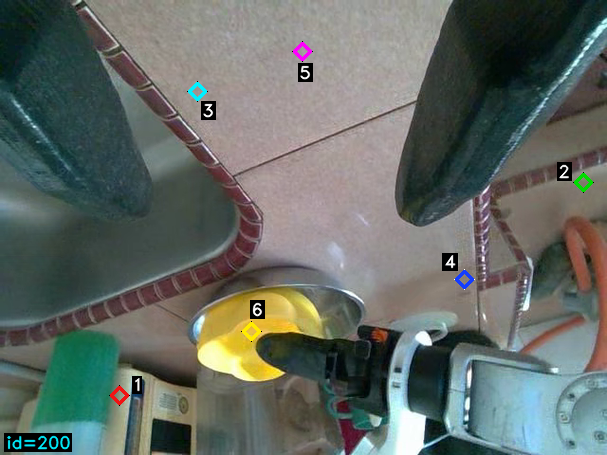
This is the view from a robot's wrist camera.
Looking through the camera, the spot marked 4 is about 0.402 meters away.
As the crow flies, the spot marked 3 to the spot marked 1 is 0.331 meters.
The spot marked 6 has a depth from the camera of 0.311 meters.
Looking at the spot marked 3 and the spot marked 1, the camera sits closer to the spot marked 3.
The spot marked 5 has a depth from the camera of 0.179 meters.
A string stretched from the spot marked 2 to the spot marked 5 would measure 0.456 meters.
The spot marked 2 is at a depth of 0.471 meters.
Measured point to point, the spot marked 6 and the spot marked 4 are 0.233 meters apart.
